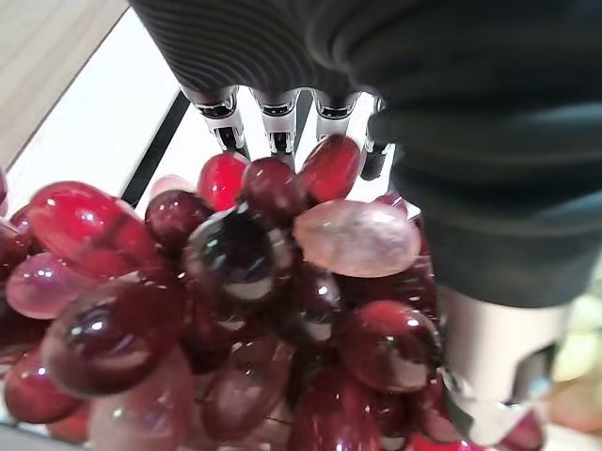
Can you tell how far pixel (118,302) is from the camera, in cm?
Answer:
6.6 cm
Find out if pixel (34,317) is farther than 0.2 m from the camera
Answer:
no
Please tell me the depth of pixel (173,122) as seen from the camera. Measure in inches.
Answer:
7.5 in
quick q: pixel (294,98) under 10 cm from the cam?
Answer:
no
